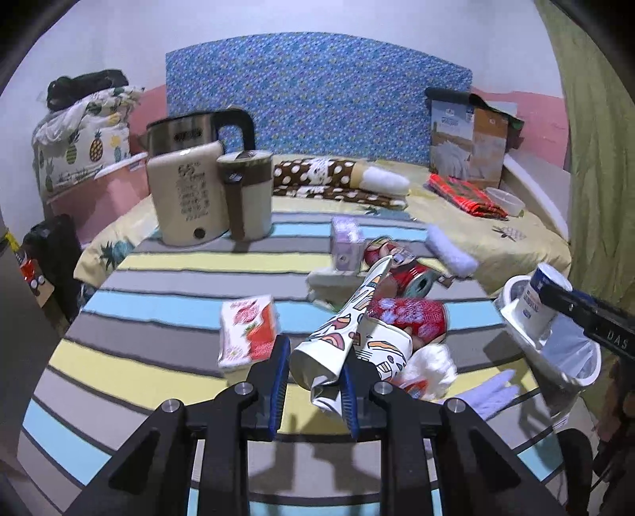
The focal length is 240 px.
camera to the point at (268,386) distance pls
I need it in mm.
79 mm
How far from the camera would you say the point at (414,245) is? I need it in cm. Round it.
39 cm
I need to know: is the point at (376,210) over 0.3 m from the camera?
yes
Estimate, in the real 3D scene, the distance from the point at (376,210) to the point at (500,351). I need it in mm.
577 mm
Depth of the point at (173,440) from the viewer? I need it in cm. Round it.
5 cm
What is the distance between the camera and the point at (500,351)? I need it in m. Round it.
0.21 m
